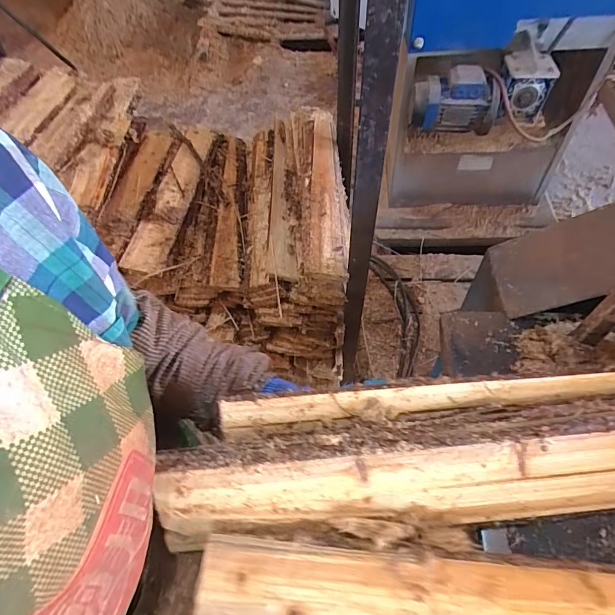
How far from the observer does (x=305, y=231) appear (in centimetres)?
76.5

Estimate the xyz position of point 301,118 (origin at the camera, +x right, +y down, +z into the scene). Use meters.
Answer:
(-0.015, -0.475, 1.003)

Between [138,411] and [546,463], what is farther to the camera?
[546,463]

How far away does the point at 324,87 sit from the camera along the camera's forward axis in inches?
102.50

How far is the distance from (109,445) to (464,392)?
0.974 feet

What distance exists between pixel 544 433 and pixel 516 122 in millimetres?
1111

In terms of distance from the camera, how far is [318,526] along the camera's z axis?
356mm

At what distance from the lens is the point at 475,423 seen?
1.170 ft

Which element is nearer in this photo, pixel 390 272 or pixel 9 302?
pixel 9 302

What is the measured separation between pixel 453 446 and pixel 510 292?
275mm

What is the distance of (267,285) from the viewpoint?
783 mm

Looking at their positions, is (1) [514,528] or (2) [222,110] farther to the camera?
(2) [222,110]

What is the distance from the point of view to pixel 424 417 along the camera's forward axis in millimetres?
368

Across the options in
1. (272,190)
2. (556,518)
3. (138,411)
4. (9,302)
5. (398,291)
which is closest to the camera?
(9,302)

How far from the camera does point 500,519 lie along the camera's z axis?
14.47 inches

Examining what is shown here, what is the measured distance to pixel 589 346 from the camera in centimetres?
45.4

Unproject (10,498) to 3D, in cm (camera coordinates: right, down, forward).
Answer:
(-13.1, 8.4, 17.6)

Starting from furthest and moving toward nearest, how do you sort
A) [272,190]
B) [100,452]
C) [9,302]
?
1. [272,190]
2. [100,452]
3. [9,302]

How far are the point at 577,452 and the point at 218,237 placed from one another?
73.0 centimetres

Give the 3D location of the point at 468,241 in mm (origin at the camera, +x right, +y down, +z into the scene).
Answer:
(656, -268, 1629)

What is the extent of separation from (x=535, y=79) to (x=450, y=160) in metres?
0.483

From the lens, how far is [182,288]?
2.679ft

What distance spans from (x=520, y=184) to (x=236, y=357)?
1.524 meters
